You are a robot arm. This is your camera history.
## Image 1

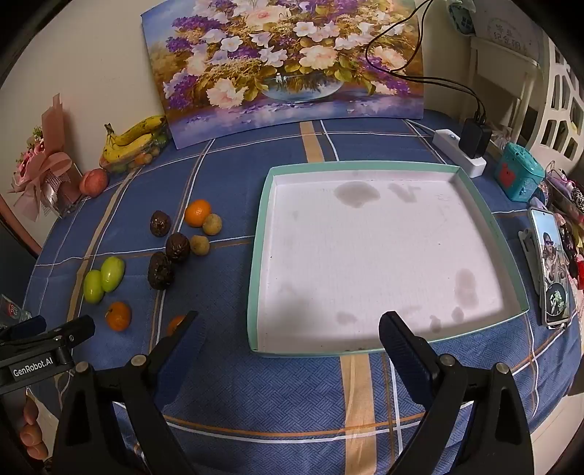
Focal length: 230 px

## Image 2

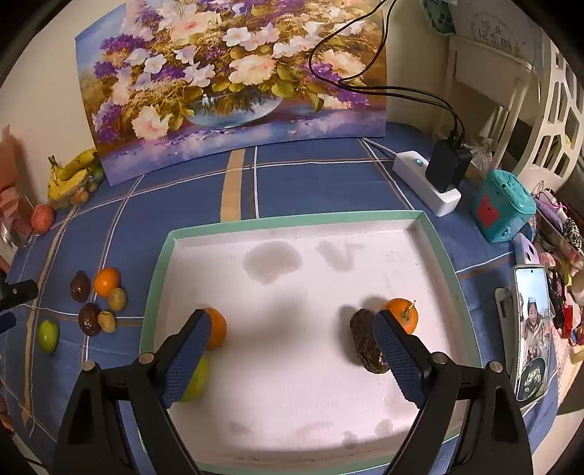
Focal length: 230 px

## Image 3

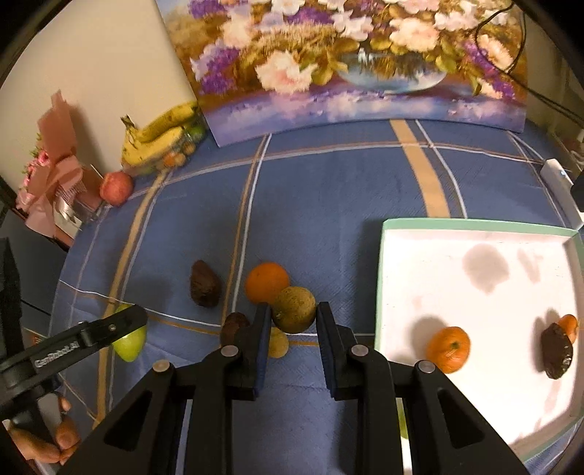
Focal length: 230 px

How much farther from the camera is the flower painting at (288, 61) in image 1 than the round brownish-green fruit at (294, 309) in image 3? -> 8 in
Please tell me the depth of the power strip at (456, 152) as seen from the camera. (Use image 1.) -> 11 in
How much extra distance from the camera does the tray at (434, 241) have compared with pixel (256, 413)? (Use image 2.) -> 2 in
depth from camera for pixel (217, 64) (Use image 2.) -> 10 in
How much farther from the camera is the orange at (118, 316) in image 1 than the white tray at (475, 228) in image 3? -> 2 in
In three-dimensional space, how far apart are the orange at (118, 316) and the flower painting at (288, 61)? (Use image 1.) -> 20 in
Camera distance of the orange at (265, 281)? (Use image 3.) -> 7 in
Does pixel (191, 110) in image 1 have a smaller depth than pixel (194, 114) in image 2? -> no
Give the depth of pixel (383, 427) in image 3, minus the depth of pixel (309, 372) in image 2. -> -5 in
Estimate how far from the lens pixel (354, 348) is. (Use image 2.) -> 7 in
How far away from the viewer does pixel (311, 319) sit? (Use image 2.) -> 8 in
